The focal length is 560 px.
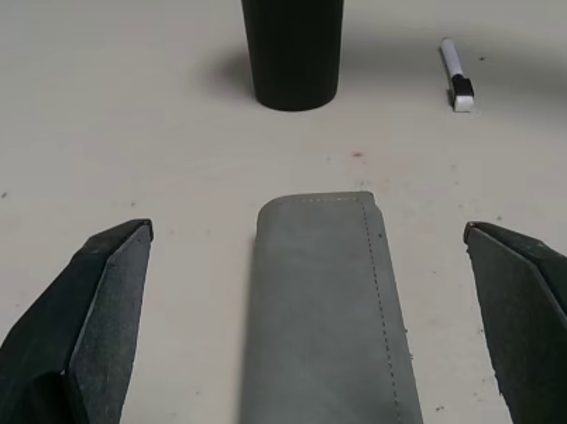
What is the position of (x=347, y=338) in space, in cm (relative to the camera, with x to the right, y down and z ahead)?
(2.2, 4.4, 19.7)

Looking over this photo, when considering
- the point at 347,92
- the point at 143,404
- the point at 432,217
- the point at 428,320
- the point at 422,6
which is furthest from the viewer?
the point at 422,6

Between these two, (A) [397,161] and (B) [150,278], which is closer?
(B) [150,278]

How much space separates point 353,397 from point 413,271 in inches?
3.65

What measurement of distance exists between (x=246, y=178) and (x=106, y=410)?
23.8 cm

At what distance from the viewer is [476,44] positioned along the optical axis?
1.490ft

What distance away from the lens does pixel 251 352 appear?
0.199 meters

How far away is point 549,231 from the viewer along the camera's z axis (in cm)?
27.5

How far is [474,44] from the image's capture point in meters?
0.454

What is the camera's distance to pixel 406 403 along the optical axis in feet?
0.593

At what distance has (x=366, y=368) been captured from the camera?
0.188 metres

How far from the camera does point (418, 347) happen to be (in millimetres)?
226

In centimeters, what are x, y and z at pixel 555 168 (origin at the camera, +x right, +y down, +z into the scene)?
(15.2, -2.5, 31.5)

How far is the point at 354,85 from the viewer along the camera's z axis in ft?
1.336

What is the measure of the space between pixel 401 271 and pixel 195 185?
12.8 centimetres

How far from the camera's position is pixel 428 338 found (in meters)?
0.229

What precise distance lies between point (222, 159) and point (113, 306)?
247 millimetres

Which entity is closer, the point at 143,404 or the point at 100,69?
the point at 143,404

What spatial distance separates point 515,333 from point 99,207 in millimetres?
252

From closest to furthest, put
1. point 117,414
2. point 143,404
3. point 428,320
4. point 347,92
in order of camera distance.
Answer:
point 117,414, point 143,404, point 428,320, point 347,92

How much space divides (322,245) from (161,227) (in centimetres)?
9.9

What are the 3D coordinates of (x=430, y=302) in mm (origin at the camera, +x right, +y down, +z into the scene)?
(63, 38, 244)

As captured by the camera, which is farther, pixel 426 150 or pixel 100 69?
pixel 100 69
